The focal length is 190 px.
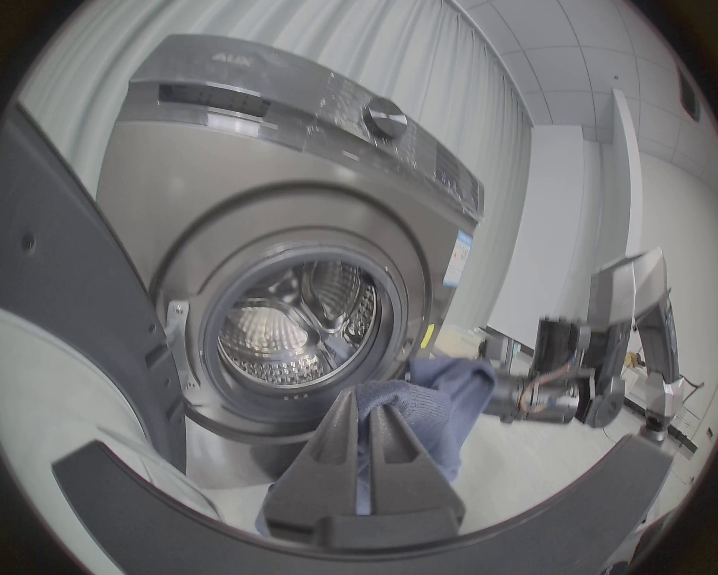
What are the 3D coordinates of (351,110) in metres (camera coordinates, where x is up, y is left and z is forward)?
(0.200, 0.008, 0.172)

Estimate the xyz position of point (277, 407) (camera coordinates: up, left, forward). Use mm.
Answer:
(-217, 146, 299)

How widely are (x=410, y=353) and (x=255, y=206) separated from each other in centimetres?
38.4

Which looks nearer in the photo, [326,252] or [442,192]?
[326,252]

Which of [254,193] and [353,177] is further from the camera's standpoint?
[353,177]

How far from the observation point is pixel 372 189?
0.225 metres

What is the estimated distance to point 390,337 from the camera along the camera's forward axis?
0.354 m

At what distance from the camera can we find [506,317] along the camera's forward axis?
80.33 inches

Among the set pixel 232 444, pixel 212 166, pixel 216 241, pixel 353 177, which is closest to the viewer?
pixel 212 166

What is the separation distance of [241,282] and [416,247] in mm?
254

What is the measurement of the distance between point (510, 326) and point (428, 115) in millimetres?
2391

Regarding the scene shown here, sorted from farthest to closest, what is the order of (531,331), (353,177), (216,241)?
(531,331)
(353,177)
(216,241)

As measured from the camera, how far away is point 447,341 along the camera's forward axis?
3.192ft

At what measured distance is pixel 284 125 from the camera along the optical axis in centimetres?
15.1

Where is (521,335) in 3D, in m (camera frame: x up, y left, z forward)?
(-0.587, -1.974, 1.882)

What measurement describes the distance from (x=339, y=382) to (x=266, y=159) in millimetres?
406

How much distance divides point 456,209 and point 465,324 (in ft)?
6.086

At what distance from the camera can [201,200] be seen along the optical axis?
0.144 metres

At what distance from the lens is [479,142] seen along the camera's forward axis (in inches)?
42.60

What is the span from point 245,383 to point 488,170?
1911 millimetres

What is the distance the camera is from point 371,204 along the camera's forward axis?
23.9 centimetres

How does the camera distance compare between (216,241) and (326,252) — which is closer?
(216,241)

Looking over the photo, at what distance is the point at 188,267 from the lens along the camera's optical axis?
0.533 feet
